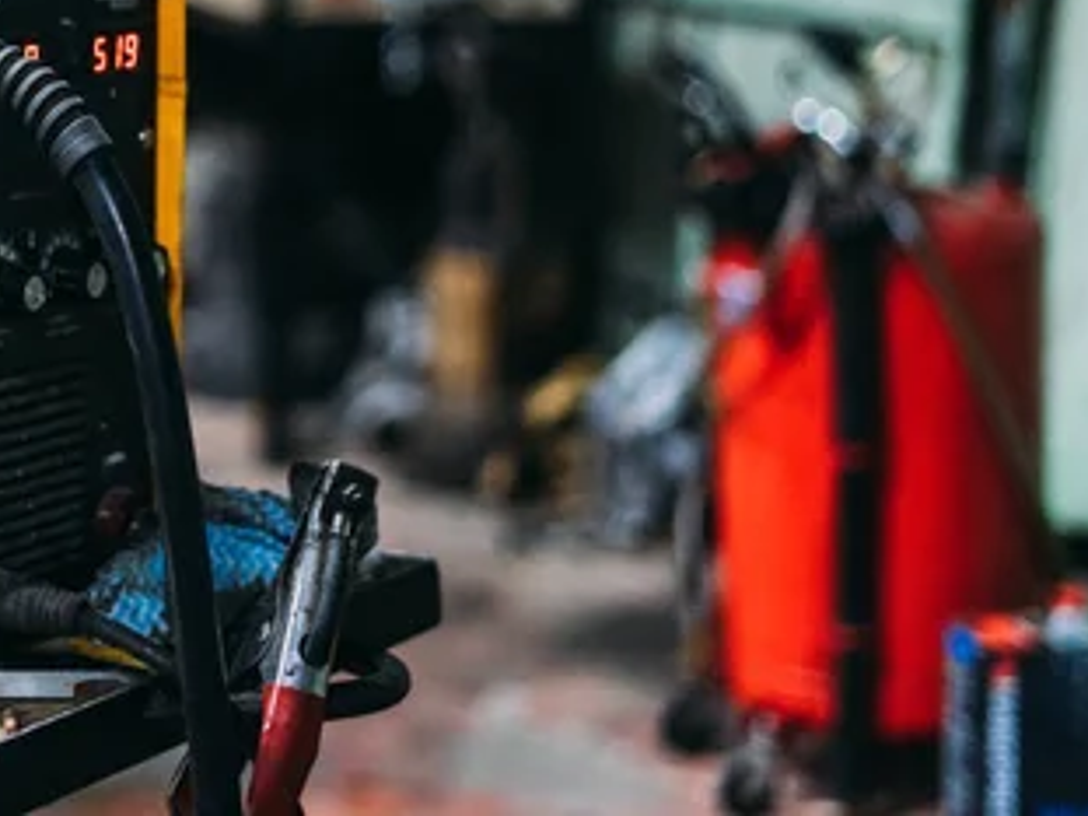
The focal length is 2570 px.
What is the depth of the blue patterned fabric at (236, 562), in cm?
133.3
